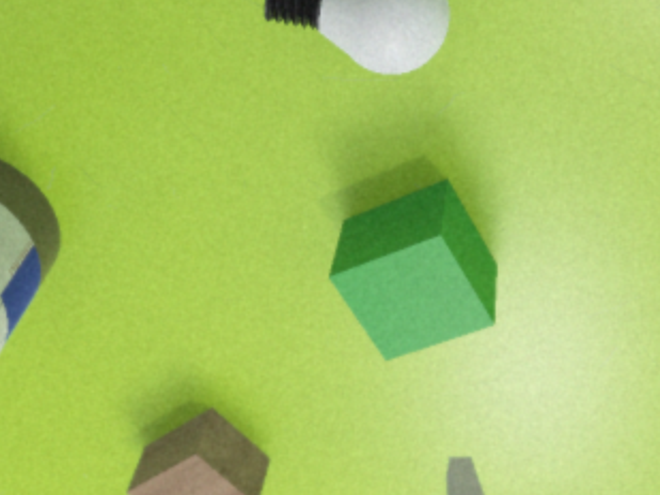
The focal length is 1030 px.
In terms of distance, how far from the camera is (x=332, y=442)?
0.32m

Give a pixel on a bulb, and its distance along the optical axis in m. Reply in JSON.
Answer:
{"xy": [368, 11], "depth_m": 0.210}

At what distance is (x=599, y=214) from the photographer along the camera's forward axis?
0.837 ft

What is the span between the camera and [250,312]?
0.29 metres

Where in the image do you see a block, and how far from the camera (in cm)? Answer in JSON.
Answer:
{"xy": [415, 272], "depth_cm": 24.3}

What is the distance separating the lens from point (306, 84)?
247mm

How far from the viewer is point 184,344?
0.30 m

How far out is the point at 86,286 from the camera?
296 millimetres
